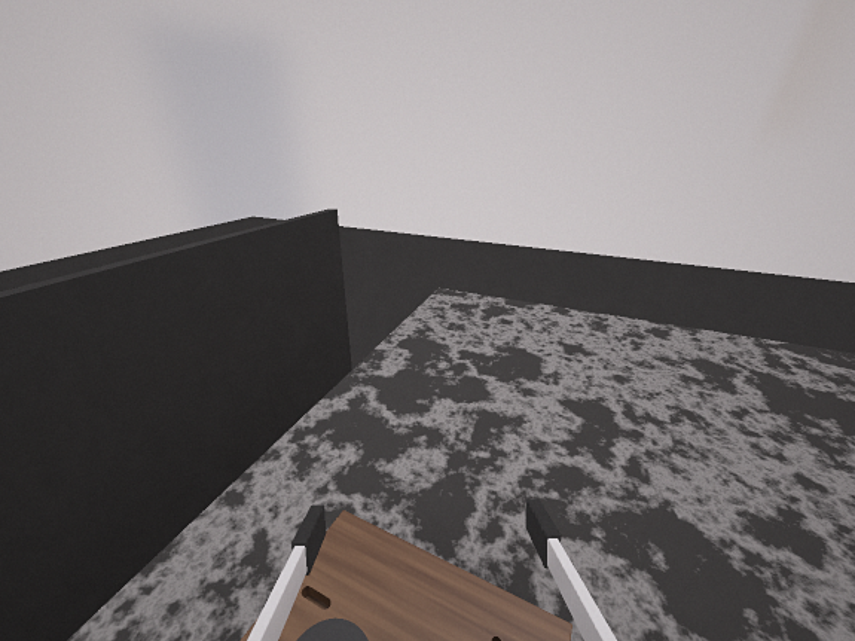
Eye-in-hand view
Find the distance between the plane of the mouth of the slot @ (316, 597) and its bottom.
1.1 centimetres

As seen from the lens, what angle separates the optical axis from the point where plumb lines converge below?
65°

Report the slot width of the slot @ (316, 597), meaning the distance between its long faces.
0.6 centimetres

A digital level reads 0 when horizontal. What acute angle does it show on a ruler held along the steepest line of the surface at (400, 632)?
0°

